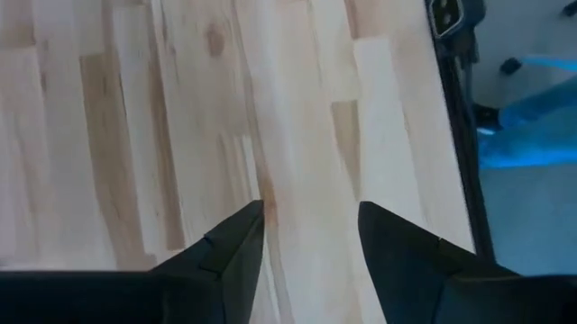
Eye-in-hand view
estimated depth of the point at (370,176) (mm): 329
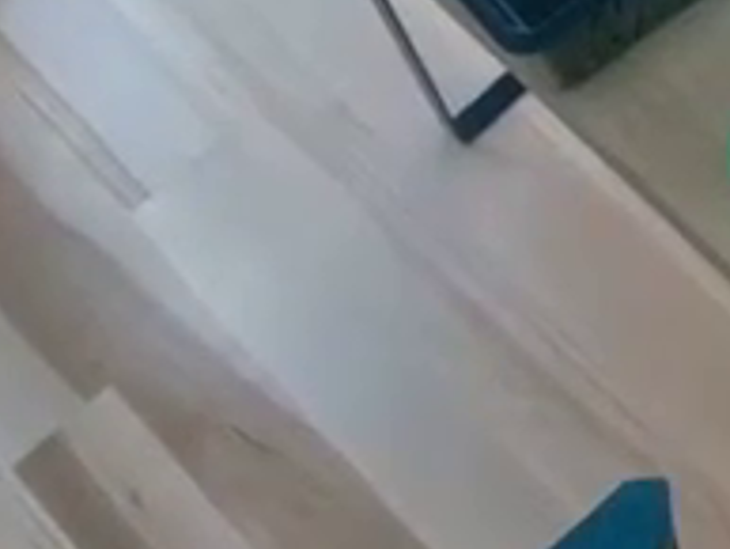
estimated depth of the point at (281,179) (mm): 493
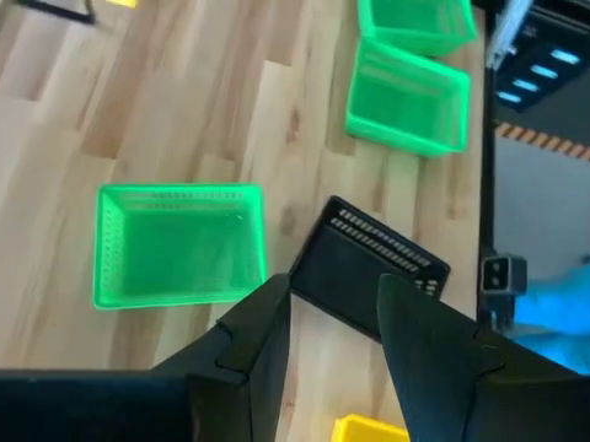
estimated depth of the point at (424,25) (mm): 545
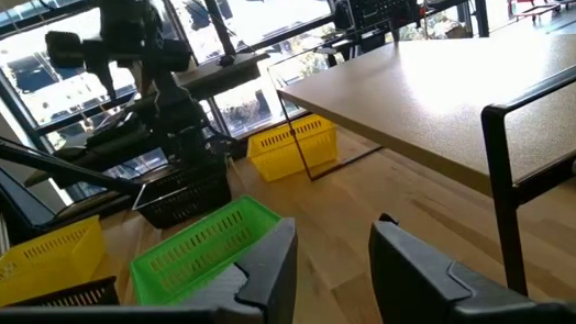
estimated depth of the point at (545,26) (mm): 2800
